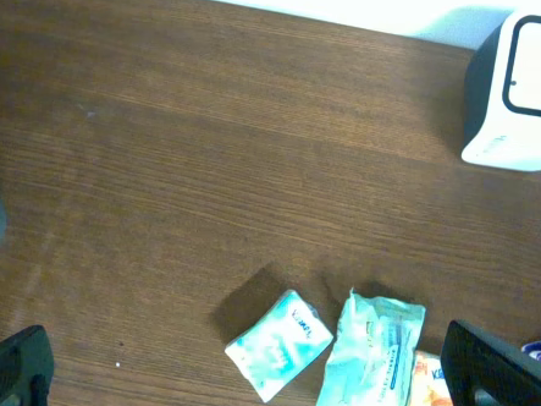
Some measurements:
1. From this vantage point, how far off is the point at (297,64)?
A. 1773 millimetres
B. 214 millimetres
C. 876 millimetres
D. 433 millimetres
D
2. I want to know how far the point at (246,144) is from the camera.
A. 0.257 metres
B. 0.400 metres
B
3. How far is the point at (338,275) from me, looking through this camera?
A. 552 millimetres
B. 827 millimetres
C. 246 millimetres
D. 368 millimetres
D
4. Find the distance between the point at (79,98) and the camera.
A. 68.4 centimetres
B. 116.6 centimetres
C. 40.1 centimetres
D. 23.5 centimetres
C
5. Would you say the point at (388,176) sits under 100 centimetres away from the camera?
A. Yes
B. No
A
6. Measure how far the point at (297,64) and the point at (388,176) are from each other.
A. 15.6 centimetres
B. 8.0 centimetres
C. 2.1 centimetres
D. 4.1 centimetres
A
